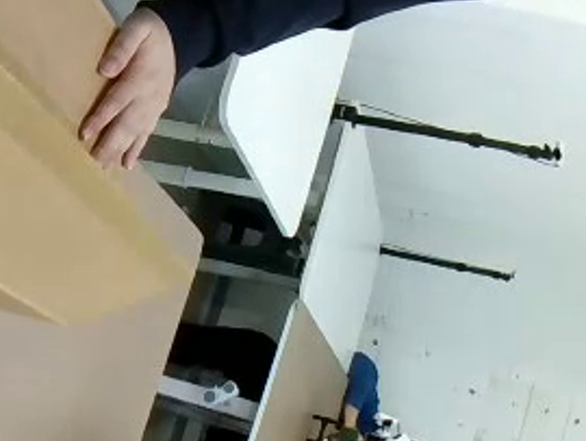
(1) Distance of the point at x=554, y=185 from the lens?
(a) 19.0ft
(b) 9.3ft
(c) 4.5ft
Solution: b
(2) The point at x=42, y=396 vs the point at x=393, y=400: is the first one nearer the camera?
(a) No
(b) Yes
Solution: b
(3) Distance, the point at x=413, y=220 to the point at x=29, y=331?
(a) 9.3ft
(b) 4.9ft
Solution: a
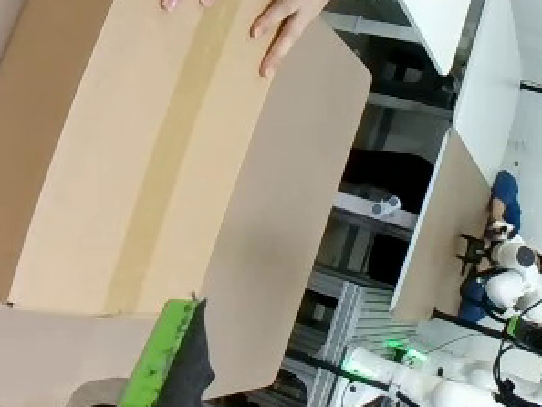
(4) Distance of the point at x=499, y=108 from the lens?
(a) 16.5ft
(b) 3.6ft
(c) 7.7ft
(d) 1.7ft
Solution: c
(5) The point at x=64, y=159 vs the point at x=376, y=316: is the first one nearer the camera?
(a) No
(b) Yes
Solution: b
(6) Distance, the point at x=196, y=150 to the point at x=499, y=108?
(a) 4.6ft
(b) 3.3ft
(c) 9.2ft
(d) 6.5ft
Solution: d
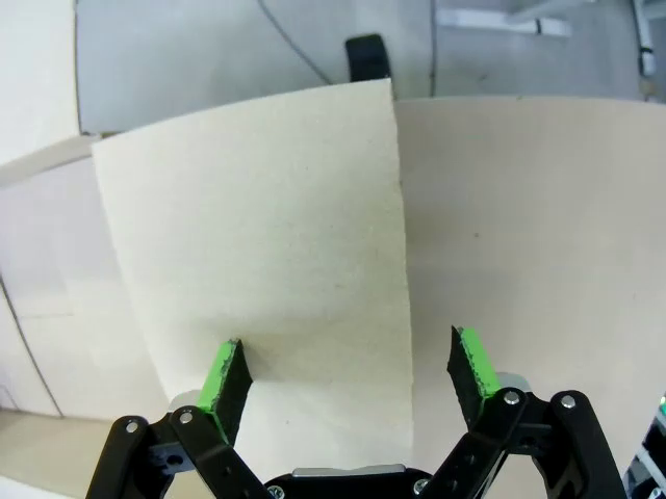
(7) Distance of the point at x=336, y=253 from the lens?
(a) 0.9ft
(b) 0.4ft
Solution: b
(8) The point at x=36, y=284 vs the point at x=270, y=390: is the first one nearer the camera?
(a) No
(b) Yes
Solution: a
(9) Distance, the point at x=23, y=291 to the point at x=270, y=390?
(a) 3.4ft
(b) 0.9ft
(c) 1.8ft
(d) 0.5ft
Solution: b
